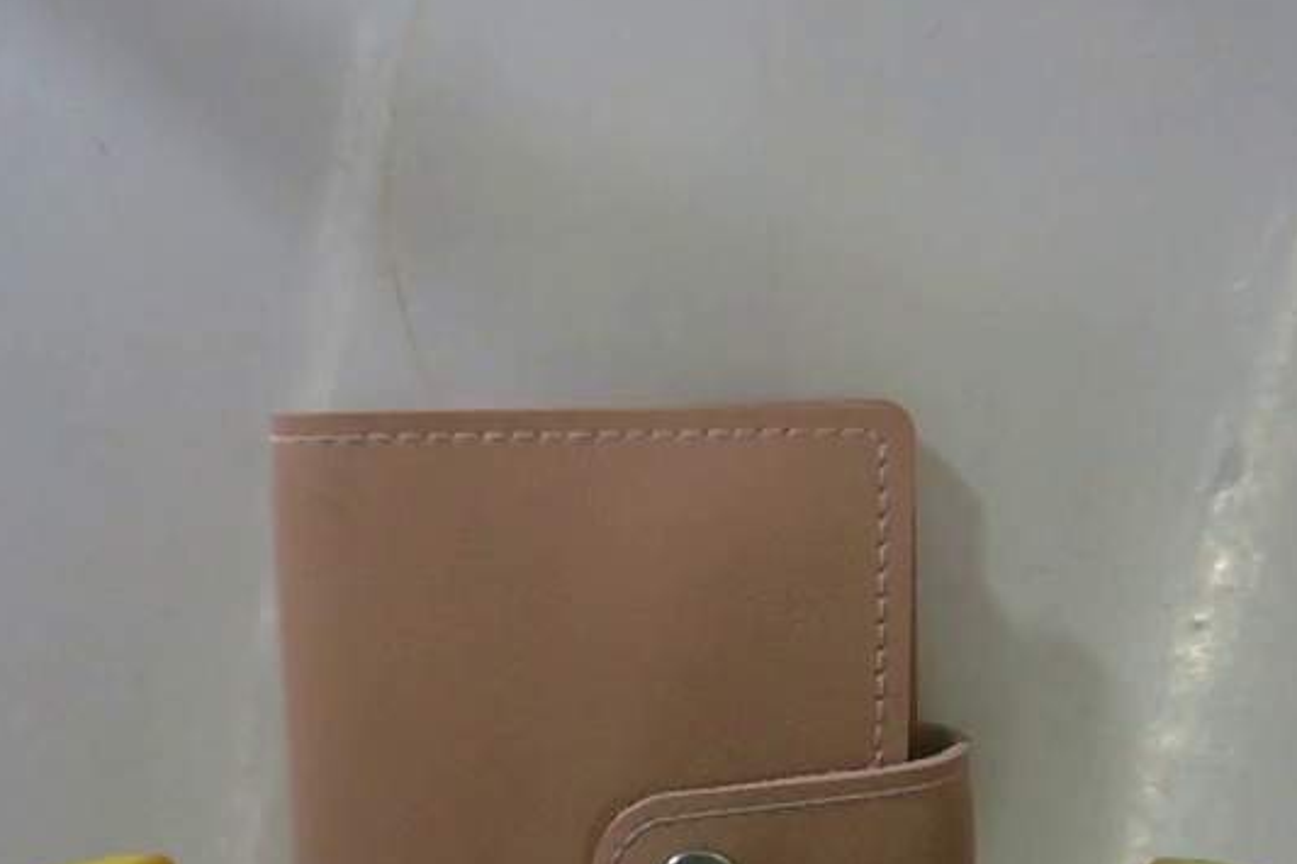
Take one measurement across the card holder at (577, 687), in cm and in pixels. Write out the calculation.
Real size ≈ 7.5 cm
Opposite edges: (292, 788), (968, 772)
Size in the image = √((968 − 292)² + (788 − 772)²) = 676 px
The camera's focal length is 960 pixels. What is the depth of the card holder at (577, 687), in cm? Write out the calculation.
Distance = focal length × real size / size in the image = 960 × 7.5 / 676 = 10.7 cm
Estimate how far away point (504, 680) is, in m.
0.103
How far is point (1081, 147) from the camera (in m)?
0.118
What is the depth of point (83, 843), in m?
0.129
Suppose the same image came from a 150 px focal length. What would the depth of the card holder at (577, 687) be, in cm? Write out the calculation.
Distance = focal length × real size / size in the image = 150 × 7.5 / 676 = 1.7 cm
